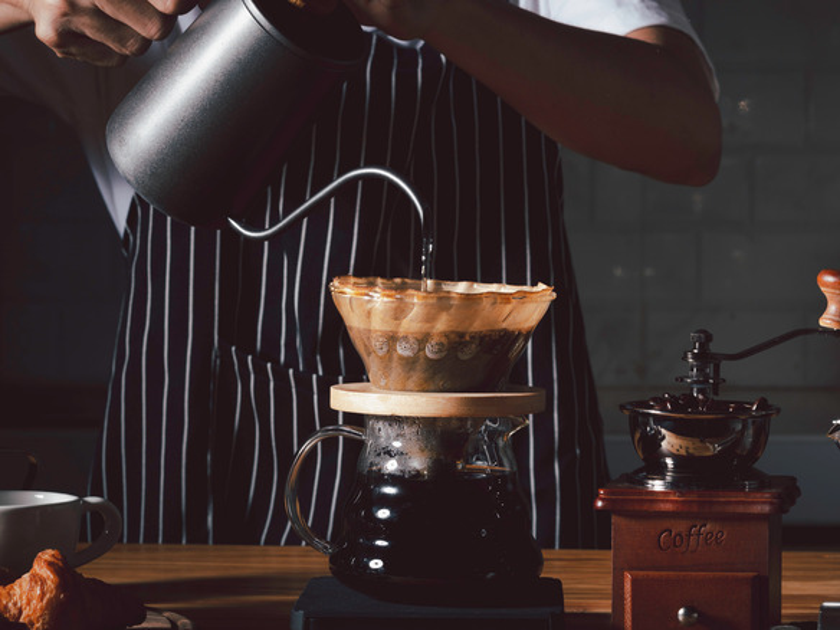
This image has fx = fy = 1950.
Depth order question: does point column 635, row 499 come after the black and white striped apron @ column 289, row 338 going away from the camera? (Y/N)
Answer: N
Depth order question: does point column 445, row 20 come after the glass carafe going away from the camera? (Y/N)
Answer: Y
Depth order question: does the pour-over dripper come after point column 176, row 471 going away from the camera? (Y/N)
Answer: N
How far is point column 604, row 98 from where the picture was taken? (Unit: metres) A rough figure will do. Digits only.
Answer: 1.4
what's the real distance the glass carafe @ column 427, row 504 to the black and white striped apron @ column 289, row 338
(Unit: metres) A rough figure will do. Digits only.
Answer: 0.6
